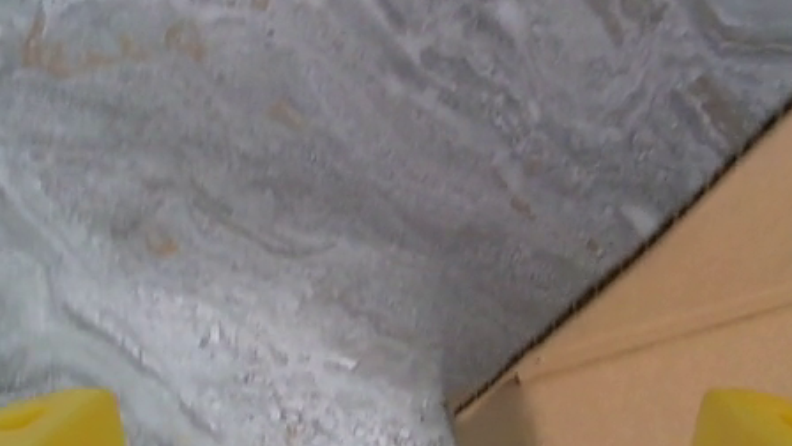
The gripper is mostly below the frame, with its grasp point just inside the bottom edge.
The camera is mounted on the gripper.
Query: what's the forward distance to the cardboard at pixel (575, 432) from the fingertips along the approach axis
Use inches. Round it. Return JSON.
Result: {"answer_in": 4}
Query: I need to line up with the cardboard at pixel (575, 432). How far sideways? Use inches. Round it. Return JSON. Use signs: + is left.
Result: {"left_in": -2}
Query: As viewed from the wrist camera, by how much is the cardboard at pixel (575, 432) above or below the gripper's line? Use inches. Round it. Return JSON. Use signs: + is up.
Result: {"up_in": -5}
